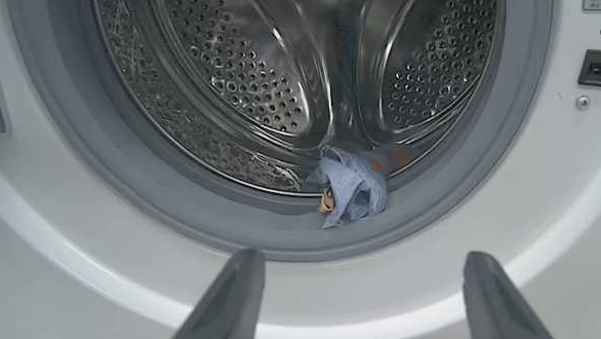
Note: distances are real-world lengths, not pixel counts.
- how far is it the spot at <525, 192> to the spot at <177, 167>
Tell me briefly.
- Roughly 28.7cm.
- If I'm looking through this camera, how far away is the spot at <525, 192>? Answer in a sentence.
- The camera is 35.6cm from the spot at <525, 192>.
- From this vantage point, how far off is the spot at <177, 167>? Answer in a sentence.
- I'd say 45.3cm.
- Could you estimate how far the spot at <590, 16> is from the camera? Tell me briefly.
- Maybe 30.1cm.
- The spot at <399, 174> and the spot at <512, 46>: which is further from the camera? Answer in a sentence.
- The spot at <399, 174> sits farther back.
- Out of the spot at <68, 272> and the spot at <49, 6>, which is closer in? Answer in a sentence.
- That's the spot at <49, 6>.
